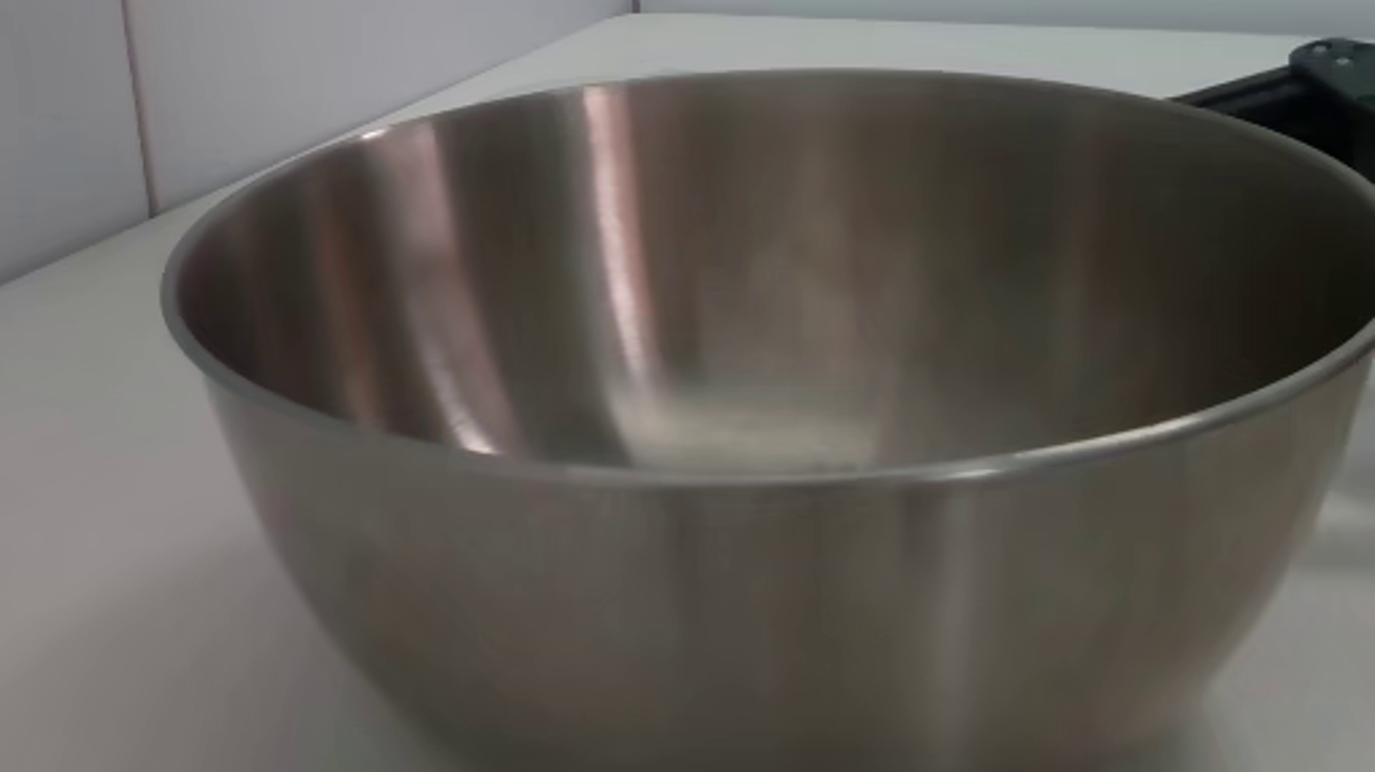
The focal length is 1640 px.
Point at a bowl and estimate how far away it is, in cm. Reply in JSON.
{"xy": [779, 414], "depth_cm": 40.8}
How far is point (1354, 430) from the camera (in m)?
0.401
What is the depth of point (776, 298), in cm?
40.9
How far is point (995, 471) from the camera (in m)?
0.214
